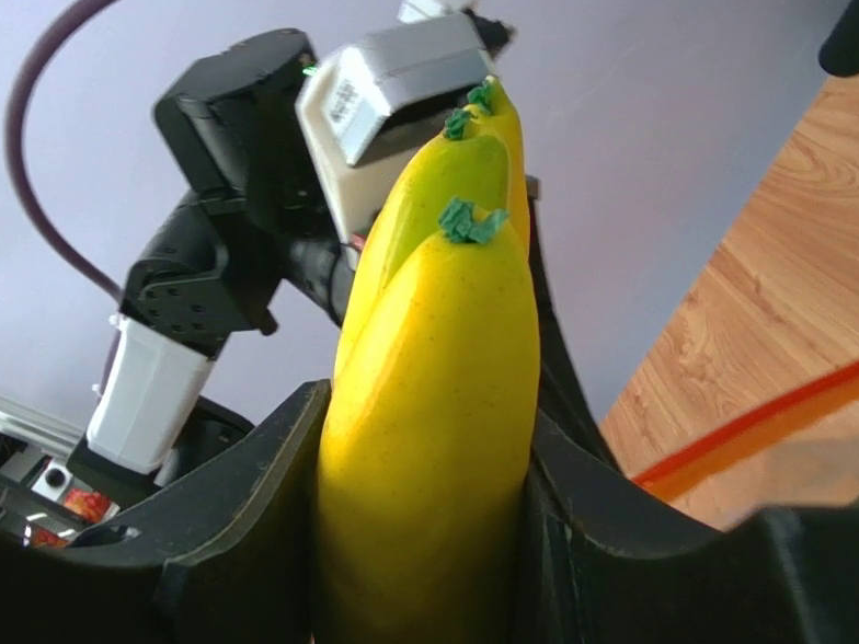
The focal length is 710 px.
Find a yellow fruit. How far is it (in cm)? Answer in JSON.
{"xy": [428, 424], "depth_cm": 8.9}
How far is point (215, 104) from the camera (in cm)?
26.1
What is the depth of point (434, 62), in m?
0.199
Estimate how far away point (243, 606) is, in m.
0.075
